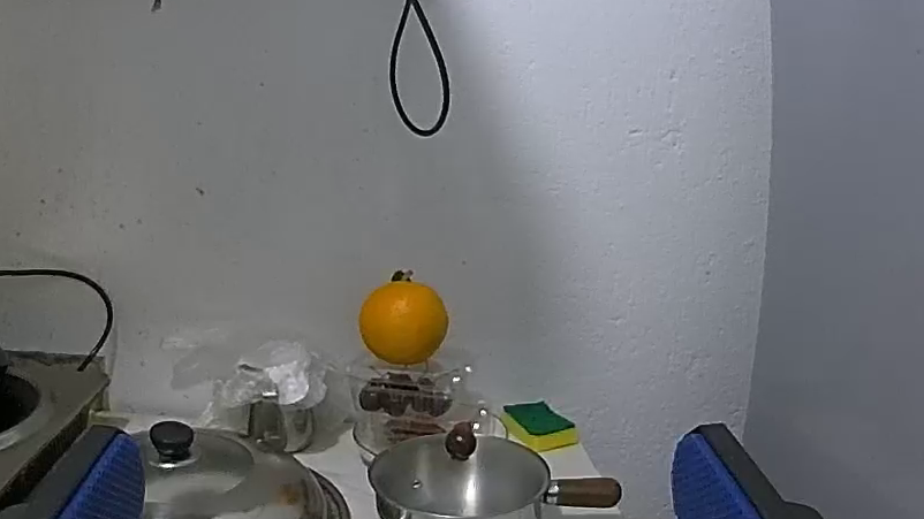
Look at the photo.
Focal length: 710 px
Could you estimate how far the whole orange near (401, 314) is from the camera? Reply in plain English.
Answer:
Depth: 28.5in.
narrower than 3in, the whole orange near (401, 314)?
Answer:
no
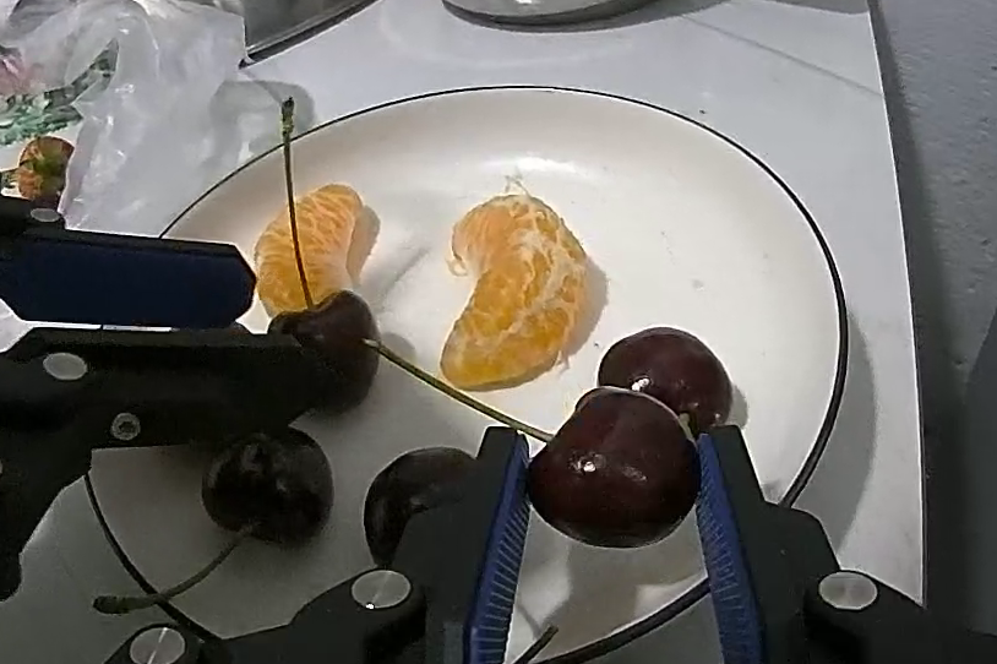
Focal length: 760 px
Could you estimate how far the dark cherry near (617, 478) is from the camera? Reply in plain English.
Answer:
Depth: 4.3in.
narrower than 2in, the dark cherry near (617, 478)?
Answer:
yes
